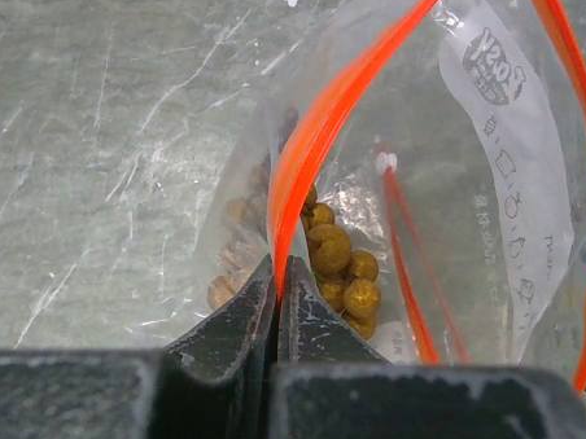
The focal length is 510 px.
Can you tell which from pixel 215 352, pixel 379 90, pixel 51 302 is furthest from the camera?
pixel 379 90

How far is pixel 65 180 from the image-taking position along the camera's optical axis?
37.2 centimetres

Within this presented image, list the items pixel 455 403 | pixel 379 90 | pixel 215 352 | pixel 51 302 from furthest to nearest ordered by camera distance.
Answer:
pixel 379 90
pixel 51 302
pixel 215 352
pixel 455 403

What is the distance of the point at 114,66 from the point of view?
39.1 centimetres

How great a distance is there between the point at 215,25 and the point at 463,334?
11.69 inches

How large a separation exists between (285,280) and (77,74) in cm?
33.9

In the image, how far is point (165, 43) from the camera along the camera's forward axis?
0.395 meters

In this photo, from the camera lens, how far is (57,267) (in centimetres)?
35.9

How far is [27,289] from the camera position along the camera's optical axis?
1.169 ft

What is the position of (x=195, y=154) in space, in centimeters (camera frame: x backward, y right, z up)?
(-37.5, -7.2, 4.8)

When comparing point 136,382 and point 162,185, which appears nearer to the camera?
point 136,382

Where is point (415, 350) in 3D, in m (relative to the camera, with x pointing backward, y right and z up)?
(-0.337, 0.082, -0.087)

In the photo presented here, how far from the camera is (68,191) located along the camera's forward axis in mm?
371

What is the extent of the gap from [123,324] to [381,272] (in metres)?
0.180

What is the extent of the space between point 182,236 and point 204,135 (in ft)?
0.253

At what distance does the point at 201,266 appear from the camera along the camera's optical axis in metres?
0.356

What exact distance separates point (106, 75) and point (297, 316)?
350mm

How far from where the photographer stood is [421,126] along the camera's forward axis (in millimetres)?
377

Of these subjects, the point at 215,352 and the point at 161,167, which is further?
the point at 161,167

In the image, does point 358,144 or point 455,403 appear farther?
point 358,144

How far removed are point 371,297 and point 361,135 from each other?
14.8 cm

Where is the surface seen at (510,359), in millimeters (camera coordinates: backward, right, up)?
(-338, 146, -94)

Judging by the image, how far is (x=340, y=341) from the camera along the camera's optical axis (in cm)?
8.5
